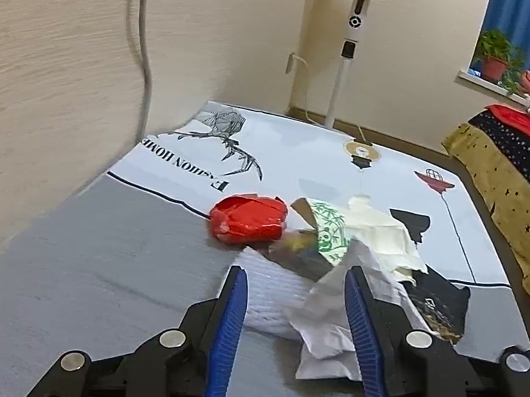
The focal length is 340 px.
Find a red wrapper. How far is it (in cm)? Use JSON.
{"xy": [243, 217], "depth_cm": 30.3}
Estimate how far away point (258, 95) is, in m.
0.973
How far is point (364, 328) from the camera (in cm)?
9.2
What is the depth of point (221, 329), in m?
0.088
